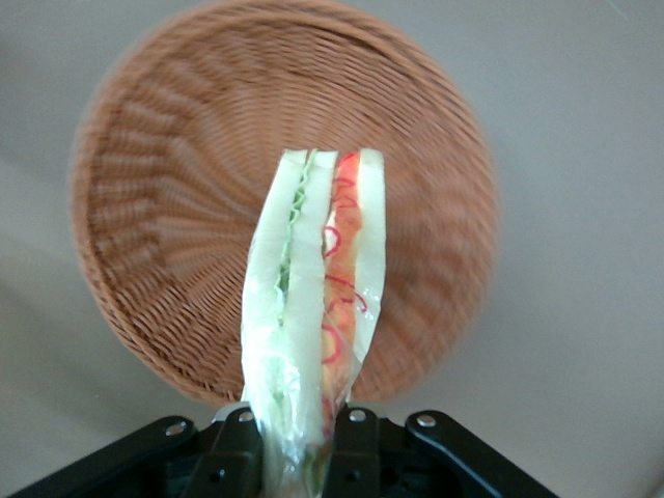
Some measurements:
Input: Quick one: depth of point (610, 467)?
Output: 34.3 centimeters.
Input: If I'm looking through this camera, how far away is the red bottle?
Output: Red bottle not visible.
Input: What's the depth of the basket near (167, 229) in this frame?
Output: 32.4 centimeters.
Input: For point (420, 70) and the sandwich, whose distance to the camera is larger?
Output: Point (420, 70).
